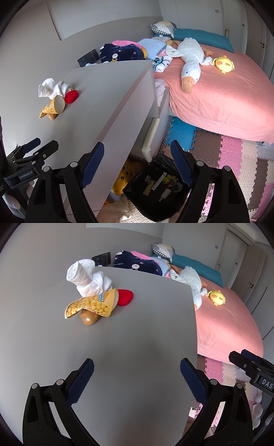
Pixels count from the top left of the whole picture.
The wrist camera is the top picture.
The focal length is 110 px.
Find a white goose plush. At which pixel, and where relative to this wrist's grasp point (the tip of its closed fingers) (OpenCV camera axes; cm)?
(190,58), offset (41.5, -48.2, 53.1)

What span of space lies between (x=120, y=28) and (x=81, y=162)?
3.598 feet

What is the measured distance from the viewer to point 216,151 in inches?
27.29

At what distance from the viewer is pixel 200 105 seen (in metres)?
0.653

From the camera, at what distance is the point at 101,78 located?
1.026 ft

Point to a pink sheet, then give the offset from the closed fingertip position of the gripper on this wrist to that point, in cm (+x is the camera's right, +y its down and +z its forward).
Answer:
[222, 96], offset (57.7, -16.9, 39.9)

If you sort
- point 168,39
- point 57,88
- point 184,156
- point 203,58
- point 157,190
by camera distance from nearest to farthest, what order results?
point 184,156
point 57,88
point 157,190
point 203,58
point 168,39

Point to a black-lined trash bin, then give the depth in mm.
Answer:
(154, 202), 561 mm

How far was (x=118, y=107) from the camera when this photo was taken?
21.6 centimetres

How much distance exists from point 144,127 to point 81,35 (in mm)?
706

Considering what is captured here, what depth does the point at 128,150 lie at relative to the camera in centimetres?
30.9

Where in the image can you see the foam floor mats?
(231, 154)

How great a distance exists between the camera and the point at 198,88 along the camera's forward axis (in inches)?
23.52

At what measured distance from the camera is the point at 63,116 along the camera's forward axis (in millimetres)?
243

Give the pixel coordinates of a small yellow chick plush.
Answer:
(223, 64)

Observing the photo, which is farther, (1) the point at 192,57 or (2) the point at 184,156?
(1) the point at 192,57

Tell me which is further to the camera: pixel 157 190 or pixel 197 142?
pixel 197 142

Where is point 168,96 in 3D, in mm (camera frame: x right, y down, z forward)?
(220, -132, 710)

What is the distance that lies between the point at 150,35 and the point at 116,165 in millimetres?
1784

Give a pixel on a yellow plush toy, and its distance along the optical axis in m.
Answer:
(124,178), 0.672 m

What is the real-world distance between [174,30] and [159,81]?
4.552ft

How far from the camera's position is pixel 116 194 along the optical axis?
2.046ft

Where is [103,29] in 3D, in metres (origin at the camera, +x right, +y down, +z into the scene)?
(-0.262, -0.674, 0.589)
